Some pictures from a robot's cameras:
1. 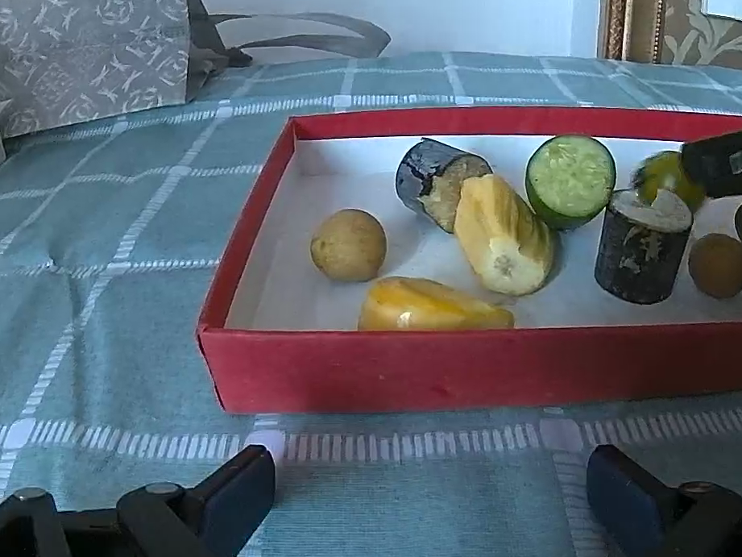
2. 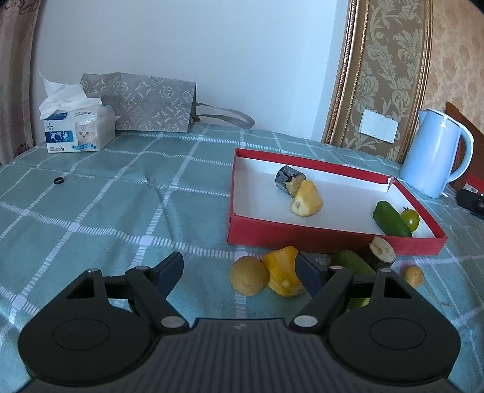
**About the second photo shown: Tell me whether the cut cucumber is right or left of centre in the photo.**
right

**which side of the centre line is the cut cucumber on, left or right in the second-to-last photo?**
right

